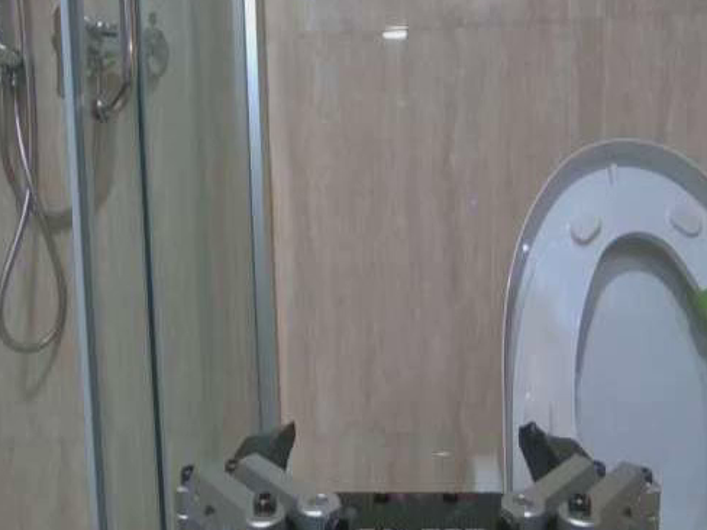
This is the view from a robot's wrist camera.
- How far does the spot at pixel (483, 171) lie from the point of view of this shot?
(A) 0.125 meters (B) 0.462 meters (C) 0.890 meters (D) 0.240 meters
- C
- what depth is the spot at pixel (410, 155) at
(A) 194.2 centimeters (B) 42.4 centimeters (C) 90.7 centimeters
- C
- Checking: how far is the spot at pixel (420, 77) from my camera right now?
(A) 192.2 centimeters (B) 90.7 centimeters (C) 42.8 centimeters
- B
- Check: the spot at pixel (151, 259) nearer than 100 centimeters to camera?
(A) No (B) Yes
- B
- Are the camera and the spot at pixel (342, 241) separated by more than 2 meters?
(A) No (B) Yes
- A
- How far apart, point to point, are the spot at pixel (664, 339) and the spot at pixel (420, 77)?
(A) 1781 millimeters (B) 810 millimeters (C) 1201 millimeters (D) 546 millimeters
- D
